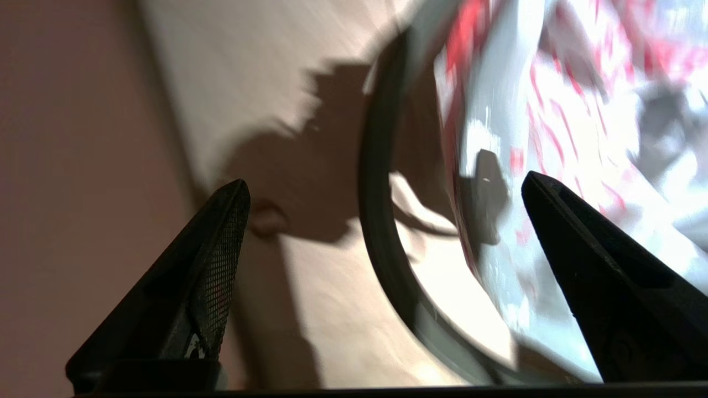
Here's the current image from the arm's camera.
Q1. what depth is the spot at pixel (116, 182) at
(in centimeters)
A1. 43.2cm

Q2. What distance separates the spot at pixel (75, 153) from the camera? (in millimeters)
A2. 384mm

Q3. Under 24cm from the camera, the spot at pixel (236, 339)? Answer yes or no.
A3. no

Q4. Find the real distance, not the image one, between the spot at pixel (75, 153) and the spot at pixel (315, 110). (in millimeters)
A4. 273mm

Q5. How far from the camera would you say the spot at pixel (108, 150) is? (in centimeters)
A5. 42.6cm

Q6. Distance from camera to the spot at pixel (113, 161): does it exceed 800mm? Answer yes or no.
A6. no

